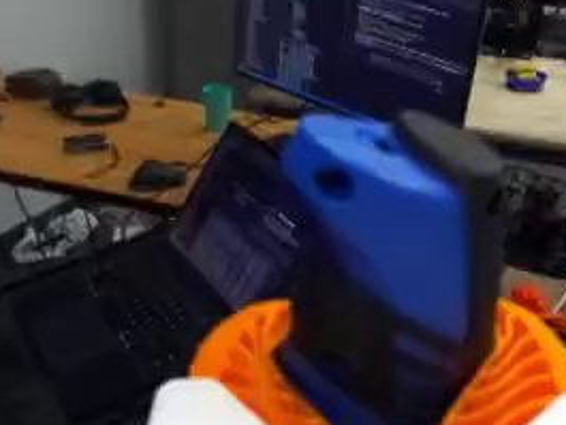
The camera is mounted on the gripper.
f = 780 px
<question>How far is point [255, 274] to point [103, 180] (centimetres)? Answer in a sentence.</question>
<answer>Measured in 3D, the distance from point [255, 274] to point [103, 180] is 76cm.</answer>
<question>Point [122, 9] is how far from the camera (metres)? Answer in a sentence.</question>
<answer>Seen from the camera, point [122, 9] lies at a depth of 3.36m.</answer>
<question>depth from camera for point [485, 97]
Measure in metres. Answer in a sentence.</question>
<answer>Looking through the camera, point [485, 97] is about 2.40m away.</answer>
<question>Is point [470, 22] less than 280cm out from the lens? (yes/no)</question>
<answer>yes</answer>
